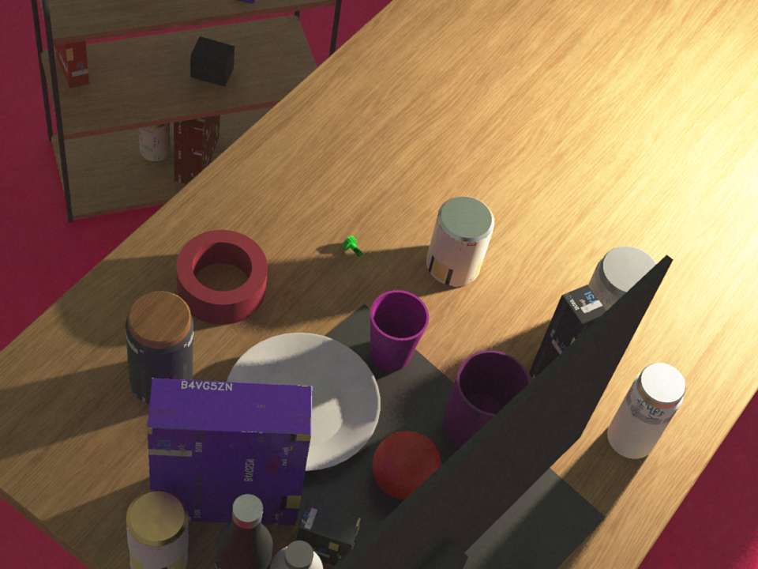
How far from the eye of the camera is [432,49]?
2059 mm

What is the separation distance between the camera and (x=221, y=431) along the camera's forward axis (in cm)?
140.4

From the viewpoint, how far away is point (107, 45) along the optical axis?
9.215 ft

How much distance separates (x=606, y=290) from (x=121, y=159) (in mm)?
1566

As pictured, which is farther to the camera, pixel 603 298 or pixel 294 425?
pixel 603 298

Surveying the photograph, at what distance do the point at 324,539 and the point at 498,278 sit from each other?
481 mm

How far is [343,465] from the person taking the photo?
165.4cm

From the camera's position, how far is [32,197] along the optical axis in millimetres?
2920

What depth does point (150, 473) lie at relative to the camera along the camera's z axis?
1483 millimetres

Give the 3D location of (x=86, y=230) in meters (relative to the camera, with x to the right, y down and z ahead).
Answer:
(-0.622, -0.115, 2.890)

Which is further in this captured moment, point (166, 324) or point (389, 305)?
point (389, 305)

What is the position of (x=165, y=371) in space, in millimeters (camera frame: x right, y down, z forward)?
(-251, 102, 1596)

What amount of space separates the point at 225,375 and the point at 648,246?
624mm

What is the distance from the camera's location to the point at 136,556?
1487 mm

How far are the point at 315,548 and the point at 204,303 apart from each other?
1.146ft

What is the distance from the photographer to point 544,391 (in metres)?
1.20

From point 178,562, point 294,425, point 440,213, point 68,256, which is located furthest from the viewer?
point 68,256
